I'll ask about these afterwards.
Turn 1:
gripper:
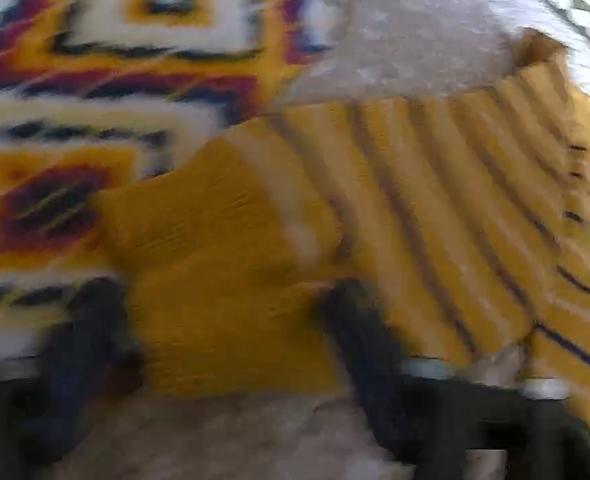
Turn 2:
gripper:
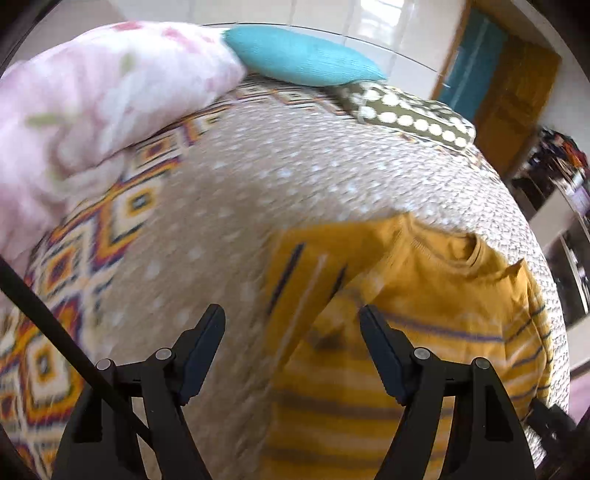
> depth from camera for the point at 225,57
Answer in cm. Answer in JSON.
{"value_cm": 34.1}
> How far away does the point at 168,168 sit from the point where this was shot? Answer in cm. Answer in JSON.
{"value_cm": 28.0}
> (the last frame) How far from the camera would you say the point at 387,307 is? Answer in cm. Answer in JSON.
{"value_cm": 18.0}
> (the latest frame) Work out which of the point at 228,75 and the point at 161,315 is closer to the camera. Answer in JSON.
{"value": "point at 161,315"}
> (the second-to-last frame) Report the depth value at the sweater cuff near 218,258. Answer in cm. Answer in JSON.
{"value_cm": 12.5}
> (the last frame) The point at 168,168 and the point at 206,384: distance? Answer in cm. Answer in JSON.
{"value_cm": 28.4}
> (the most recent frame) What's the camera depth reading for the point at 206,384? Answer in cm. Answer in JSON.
{"value_cm": 13.9}
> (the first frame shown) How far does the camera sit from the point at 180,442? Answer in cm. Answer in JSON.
{"value_cm": 10.3}
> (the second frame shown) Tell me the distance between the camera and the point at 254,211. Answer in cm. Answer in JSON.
{"value_cm": 24.5}
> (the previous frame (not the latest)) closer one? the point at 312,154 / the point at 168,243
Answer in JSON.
{"value": "point at 168,243"}
